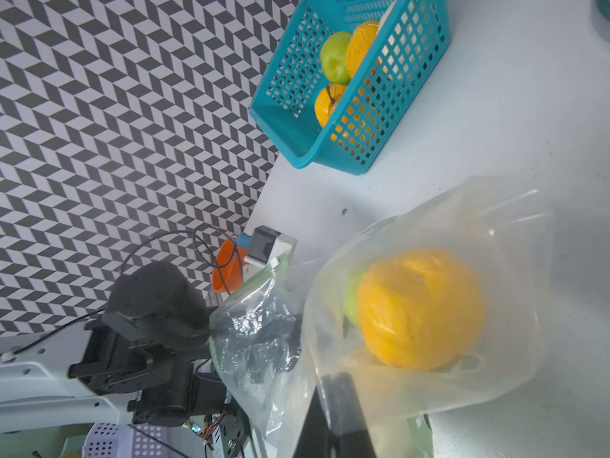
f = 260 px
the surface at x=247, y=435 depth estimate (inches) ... 14.3
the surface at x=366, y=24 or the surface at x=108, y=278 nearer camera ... surface at x=366, y=24
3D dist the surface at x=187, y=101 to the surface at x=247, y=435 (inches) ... 21.7
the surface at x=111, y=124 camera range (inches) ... 18.6
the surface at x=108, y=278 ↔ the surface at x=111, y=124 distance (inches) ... 12.2
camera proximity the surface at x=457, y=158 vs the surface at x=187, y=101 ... surface at x=457, y=158
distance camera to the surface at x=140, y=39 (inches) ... 17.7
